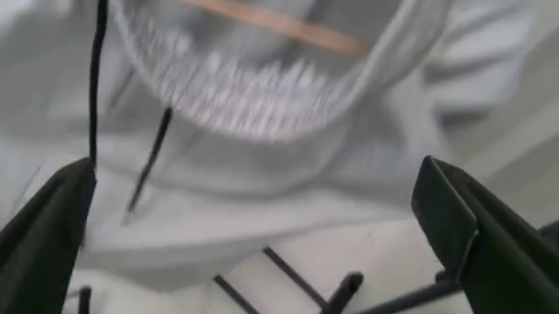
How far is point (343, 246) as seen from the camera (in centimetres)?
116.6

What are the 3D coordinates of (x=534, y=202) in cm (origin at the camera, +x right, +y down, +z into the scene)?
(65.5, 12.1, 120.3)

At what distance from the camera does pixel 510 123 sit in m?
1.121

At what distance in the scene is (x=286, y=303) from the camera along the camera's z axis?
3.334 feet

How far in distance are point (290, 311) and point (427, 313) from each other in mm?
387

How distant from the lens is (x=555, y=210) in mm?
1171

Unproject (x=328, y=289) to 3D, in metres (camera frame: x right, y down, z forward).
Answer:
(0.117, 0.329, 1.080)

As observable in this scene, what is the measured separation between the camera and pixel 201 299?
0.948m

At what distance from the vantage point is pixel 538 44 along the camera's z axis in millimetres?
994

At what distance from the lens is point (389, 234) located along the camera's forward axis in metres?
1.249

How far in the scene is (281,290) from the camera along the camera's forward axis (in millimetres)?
1030

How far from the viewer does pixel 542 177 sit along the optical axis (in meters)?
1.150

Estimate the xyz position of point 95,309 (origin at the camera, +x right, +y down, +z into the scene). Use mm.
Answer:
(-389, 322, 851)
